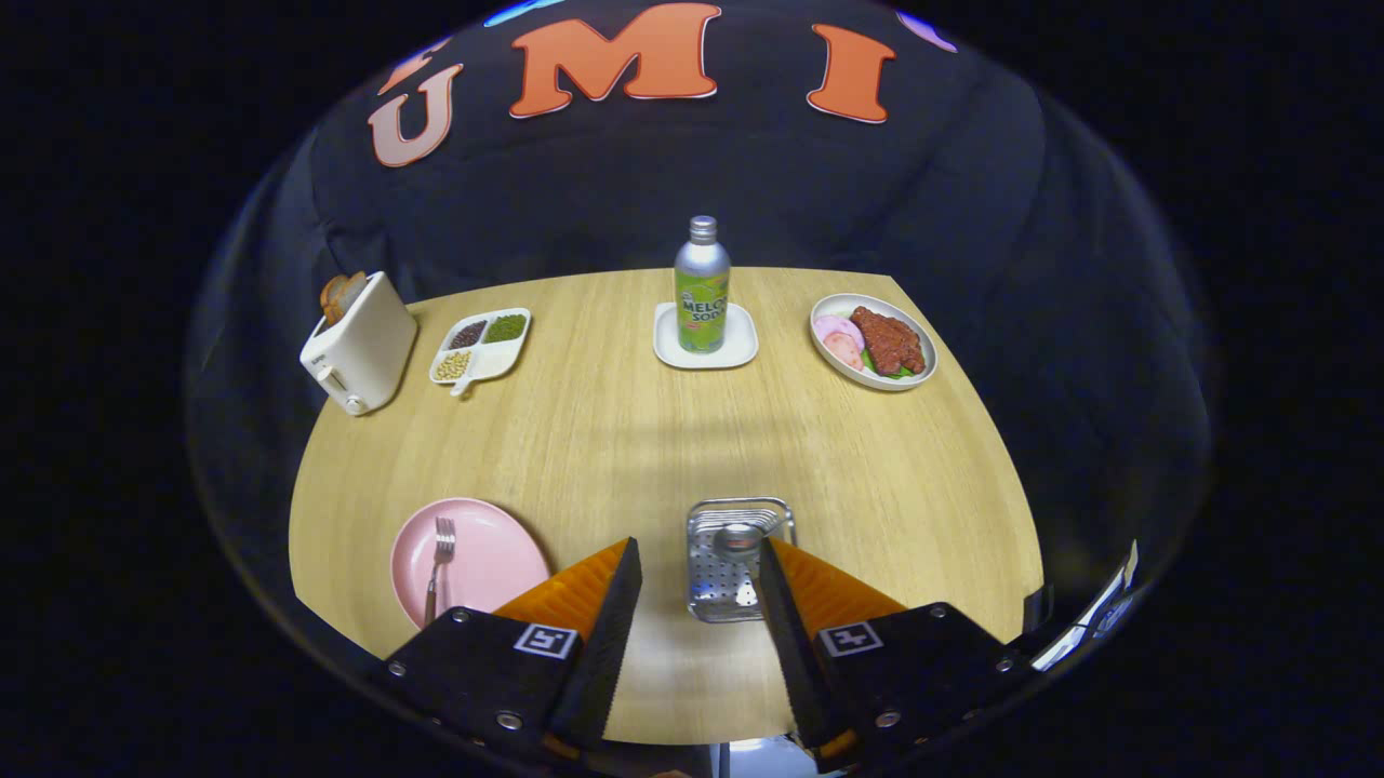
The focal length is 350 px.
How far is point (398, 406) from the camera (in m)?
0.402
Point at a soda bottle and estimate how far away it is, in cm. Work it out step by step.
Location: (702, 285)
Endpoints: (675, 284), (728, 284)
Apparent span = 728 - 675 = 53 px
Real span ≈ 5.7 cm
Depth = focal length * real span / apparent span = 350 * 5.7 / 53 = 37.6 cm
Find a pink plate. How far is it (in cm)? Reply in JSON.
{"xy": [492, 557], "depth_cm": 27.6}
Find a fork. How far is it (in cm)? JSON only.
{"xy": [441, 557], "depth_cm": 26.4}
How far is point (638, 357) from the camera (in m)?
0.455
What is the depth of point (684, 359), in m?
0.442
